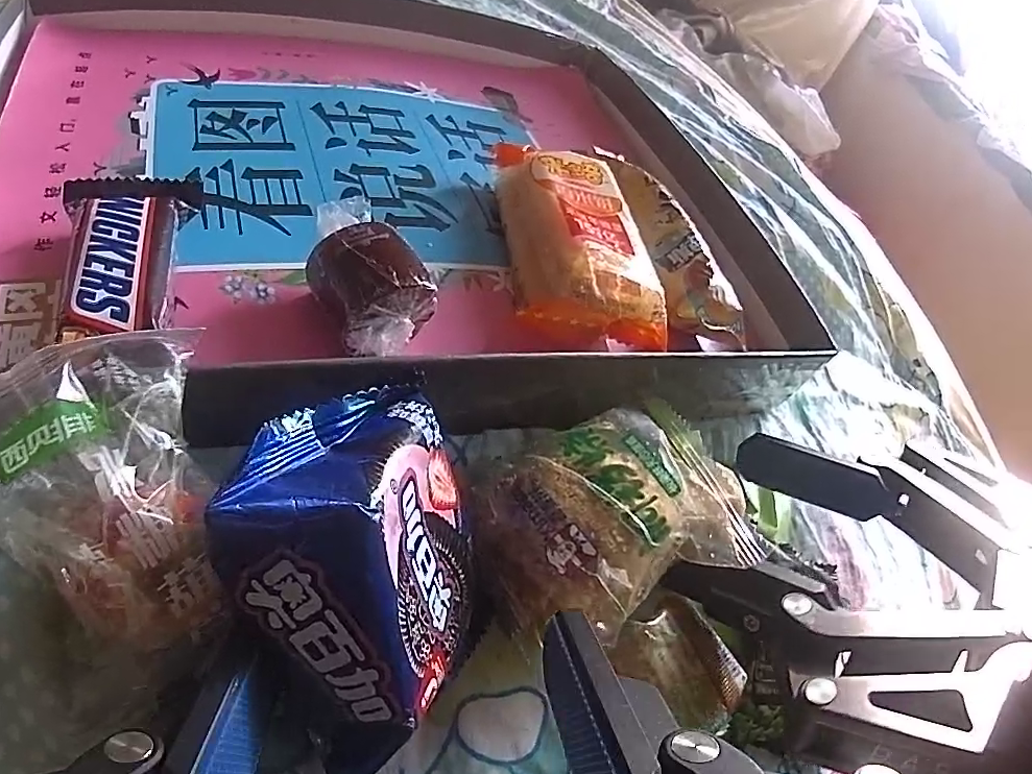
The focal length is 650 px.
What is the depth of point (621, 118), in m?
0.295
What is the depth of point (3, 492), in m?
0.089
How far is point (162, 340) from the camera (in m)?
0.111
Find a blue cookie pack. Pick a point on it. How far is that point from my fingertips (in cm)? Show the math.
Where the fingertips would meet: at (419, 625), depth ≈ 13.1 cm
Blue cookie pack: at (337, 535), depth ≈ 8.9 cm
Forward = object depth - fingertip depth = 8.9 - 13.1 = -4.2 cm
Right of the fingertips ≈ -1.1 cm
Down from the fingertips ≈ -2.4 cm
Straight-line distance = √(forward² + right² + down²) = √((-4.2)² + (-1.1)² + (-2.4)²) = 5.0 cm
